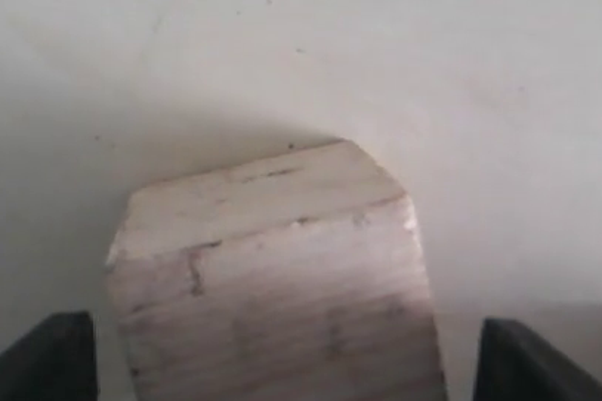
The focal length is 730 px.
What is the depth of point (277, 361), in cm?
12.0
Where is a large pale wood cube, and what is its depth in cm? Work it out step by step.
Pixel: (268, 281)
Edge pixels: (130, 368), (430, 293)
Size in pixels = sqrt((430 - 130)**2 + (368 - 293)**2) = 309 px
Real size ~ 5.0 cm
Depth = focal length * real size / size in pixels = 730 * 5.0 / 309 = 11.8 cm
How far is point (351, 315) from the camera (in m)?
0.120
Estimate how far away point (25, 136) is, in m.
0.154
